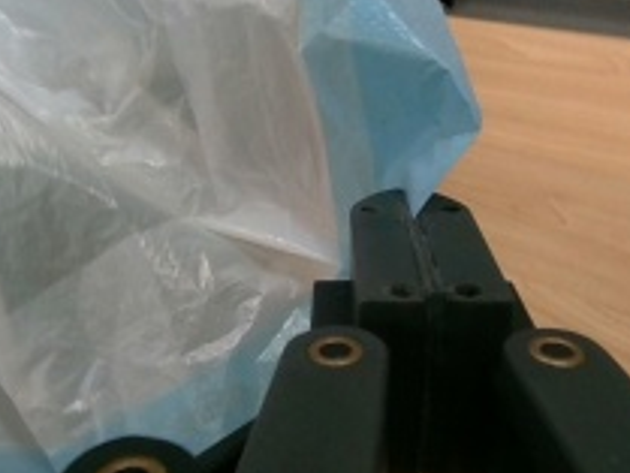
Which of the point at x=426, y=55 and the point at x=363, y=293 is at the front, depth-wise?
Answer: the point at x=363, y=293
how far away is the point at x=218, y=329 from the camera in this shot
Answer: 14.3 centimeters
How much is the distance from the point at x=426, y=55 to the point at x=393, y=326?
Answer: 6.5 centimeters
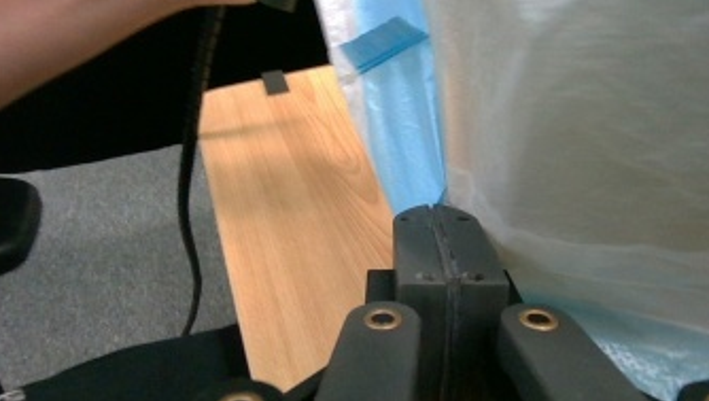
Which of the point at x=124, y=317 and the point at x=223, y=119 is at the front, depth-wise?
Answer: the point at x=223, y=119
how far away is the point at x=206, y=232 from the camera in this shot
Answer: 127.5 centimeters
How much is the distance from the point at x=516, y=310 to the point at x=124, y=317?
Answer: 119.9 centimeters
